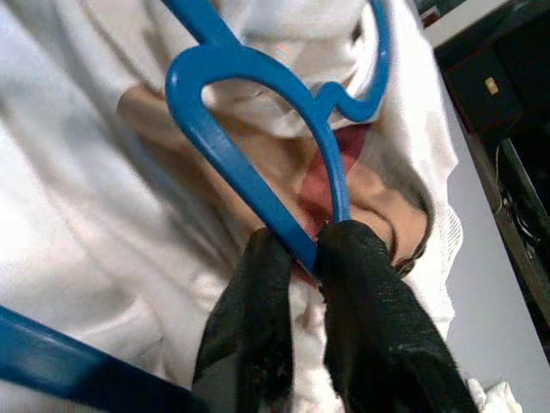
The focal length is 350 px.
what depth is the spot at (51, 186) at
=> 0.097 m.
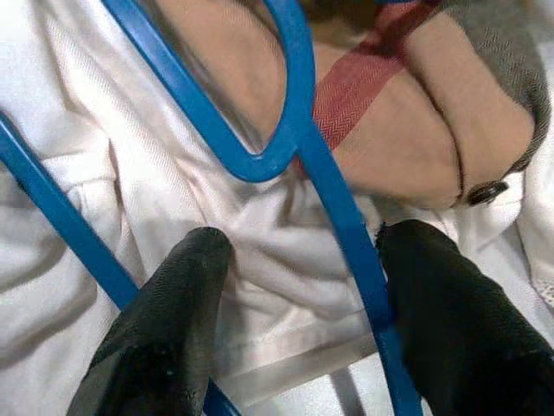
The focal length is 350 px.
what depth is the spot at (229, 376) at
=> 0.123 m.
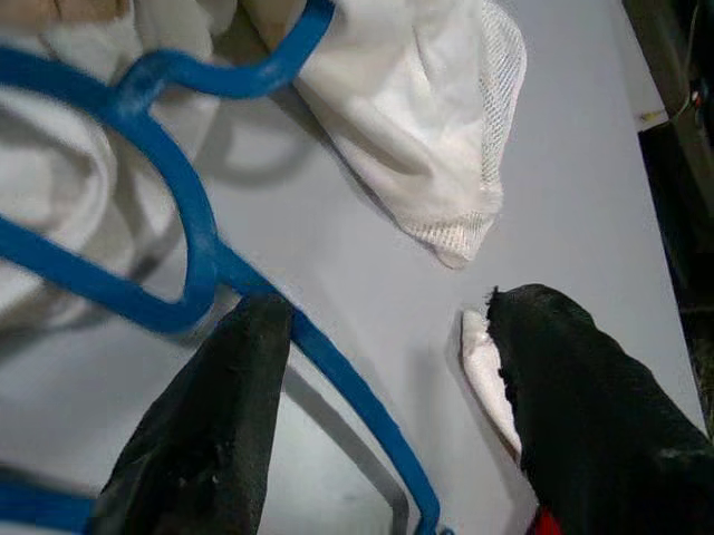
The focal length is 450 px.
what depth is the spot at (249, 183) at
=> 0.141 m.
